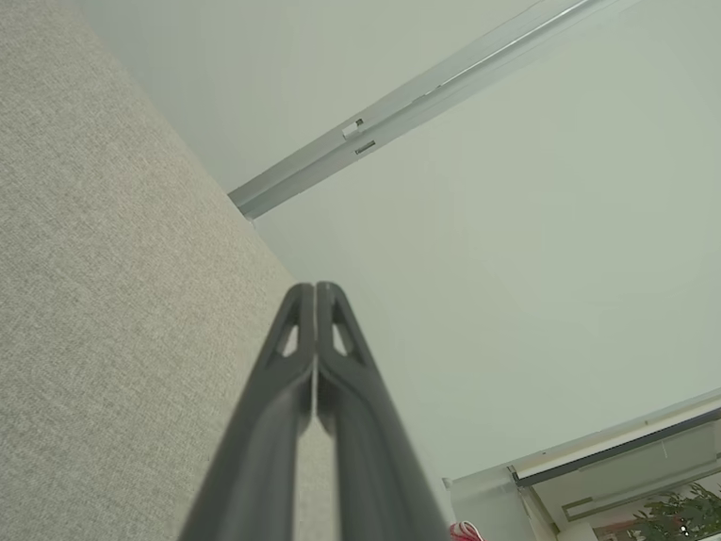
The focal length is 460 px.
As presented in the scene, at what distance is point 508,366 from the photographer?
43.39 inches

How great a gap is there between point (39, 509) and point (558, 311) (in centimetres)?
101.4

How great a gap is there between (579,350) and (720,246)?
331 millimetres

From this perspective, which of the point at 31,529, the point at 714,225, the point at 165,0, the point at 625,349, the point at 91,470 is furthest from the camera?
the point at 625,349

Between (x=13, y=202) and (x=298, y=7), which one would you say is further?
(x=298, y=7)

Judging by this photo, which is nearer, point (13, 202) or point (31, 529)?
point (31, 529)

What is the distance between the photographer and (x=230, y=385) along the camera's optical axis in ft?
0.979

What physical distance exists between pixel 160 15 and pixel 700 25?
78.8cm

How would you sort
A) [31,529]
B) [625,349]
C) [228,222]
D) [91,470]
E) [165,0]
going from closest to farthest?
[31,529] → [91,470] → [228,222] → [165,0] → [625,349]

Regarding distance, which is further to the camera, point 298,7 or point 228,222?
point 298,7

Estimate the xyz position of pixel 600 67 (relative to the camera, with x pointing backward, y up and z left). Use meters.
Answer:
(-0.744, 0.311, -0.366)

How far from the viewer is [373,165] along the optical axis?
2.620 feet

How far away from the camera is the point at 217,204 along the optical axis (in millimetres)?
422

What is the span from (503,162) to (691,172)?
0.333 m

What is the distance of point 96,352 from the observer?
0.694 feet

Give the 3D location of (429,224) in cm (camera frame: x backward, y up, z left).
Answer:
(-87.3, 8.6, -12.7)

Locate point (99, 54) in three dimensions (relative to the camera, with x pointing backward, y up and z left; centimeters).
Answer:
(-34.7, 17.6, 20.9)

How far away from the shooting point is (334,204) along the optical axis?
83.3 centimetres

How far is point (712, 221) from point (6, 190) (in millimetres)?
1095

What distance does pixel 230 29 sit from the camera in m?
0.644

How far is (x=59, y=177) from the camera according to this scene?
0.775 feet

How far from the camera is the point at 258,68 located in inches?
26.70

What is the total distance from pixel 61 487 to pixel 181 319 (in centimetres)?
12.5
